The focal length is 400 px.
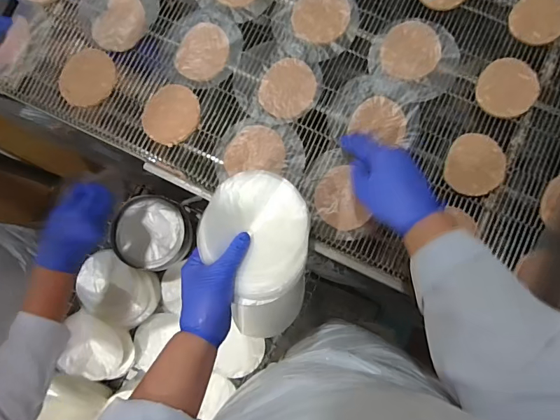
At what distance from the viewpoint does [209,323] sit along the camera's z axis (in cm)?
44.0

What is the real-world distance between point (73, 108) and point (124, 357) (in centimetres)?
49.4

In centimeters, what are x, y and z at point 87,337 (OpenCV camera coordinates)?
(-38.2, 25.0, 78.1)

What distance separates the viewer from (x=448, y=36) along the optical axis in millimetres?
570

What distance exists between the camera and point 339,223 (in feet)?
1.780

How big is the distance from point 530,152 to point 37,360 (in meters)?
0.741

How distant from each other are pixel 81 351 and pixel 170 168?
1.543 ft

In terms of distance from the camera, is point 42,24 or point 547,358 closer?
point 547,358

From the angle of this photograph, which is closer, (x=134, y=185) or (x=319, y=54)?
(x=319, y=54)

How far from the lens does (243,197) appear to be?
1.572ft

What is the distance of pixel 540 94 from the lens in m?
0.576

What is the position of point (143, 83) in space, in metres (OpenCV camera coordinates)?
(-0.203, -0.187, 0.576)

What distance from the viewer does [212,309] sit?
0.445 metres

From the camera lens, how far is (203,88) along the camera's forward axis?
56.0cm

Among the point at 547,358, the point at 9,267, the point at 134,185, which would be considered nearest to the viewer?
the point at 547,358

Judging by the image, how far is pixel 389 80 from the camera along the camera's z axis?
0.565 meters

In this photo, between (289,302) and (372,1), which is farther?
(372,1)

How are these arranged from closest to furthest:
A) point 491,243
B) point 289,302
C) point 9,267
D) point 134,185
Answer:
point 289,302
point 491,243
point 9,267
point 134,185

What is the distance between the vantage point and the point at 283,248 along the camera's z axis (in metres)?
0.467

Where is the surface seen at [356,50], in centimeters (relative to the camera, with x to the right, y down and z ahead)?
(10.8, -23.1, 57.4)

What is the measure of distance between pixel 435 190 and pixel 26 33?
631 mm

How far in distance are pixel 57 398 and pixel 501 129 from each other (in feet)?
2.946

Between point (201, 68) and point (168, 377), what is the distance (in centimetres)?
40.2
